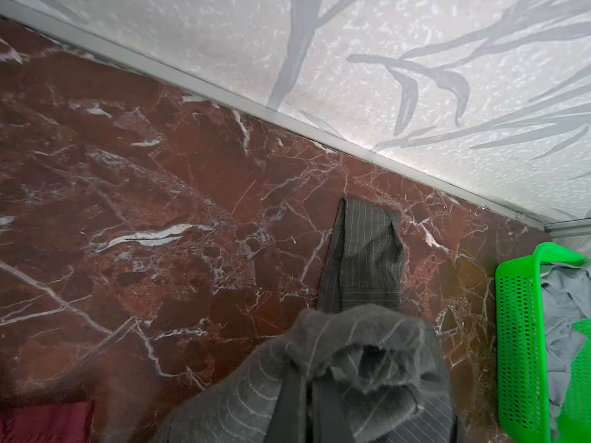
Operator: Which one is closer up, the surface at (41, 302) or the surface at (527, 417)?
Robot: The surface at (41, 302)
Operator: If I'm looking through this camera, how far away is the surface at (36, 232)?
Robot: 0.287 meters
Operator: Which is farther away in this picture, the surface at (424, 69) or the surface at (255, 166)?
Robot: The surface at (255, 166)
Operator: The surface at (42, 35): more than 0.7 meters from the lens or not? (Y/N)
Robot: N
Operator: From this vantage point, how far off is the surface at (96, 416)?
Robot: 0.280 meters
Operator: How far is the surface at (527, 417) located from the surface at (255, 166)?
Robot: 0.595 meters
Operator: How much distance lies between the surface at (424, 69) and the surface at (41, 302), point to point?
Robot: 0.489 meters
